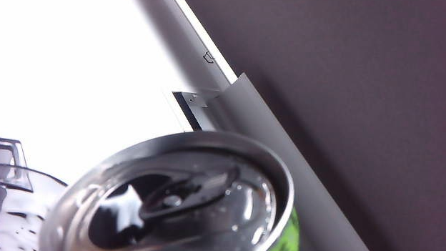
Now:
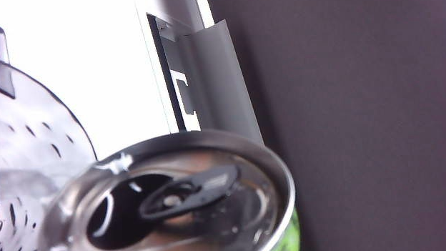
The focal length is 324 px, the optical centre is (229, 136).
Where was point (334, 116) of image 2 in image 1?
[379, 124]
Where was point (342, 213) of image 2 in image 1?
[428, 224]
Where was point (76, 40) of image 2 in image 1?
[113, 133]
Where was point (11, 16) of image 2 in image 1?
[55, 131]
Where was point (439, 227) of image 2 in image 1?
out of view
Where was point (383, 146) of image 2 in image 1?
[445, 138]
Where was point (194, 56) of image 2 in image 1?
[226, 113]
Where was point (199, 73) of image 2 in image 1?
[235, 127]
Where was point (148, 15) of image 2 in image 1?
[174, 93]
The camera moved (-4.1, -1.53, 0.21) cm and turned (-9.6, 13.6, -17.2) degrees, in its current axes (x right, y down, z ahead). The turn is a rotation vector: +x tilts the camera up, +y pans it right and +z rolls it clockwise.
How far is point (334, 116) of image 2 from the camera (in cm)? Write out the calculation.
Same point in image 1: (379, 124)
Lens distortion: small
Corrected for the turn = (379, 124) rotated by (9.6, -13.6, 17.2) degrees = (300, 104)
Shift in x = 300 - 334 = -34 px
Pixels from centre = 300 - 229 = 71 px
Depth = (focal length * move right - pixels from centre * move ahead) / shift = (324 * (-4.1) - 71 * 0.21) / (-34) = (-1328.4 - 14.91) / (-34) = -1343.31 / (-34) = 39.5 cm
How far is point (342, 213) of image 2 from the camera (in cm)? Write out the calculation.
Same point in image 1: (428, 224)
Lens distortion: small
Corrected for the turn = (428, 224) rotated by (9.6, -13.6, 17.2) degrees = (308, 199)
Shift in x = 308 - 342 = -34 px
Pixels from centre = 308 - 229 = 79 px
Depth = (focal length * move right - pixels from centre * move ahead) / shift = (324 * (-4.1) - 79 * 0.21) / (-34) = (-1328.4 - 16.59) / (-34) = -1344.99 / (-34) = 39.6 cm
